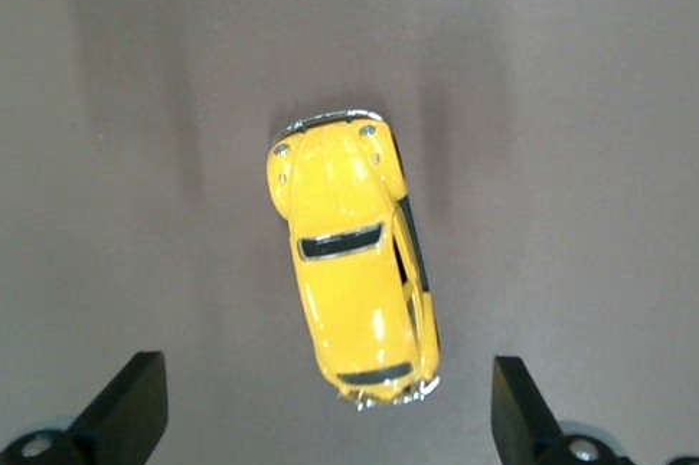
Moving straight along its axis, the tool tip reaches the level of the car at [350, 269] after 2 centimeters.
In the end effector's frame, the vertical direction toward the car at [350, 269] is up.
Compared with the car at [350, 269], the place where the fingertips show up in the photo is lower.
